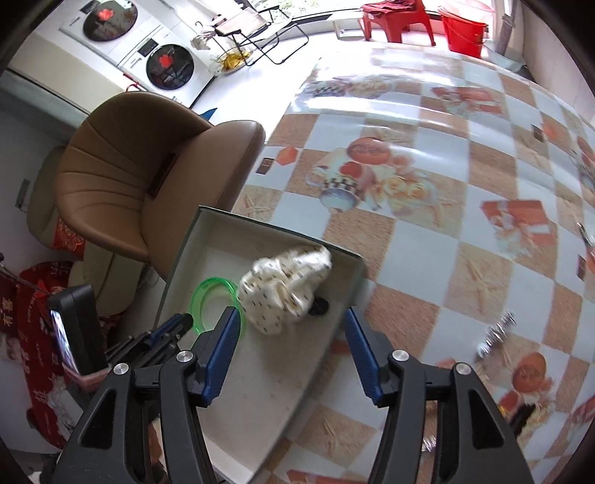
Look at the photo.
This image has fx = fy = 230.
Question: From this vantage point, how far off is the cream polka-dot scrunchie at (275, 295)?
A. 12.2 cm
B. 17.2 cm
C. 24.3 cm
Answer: B.

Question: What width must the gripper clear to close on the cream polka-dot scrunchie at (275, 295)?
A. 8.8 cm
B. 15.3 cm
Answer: A.

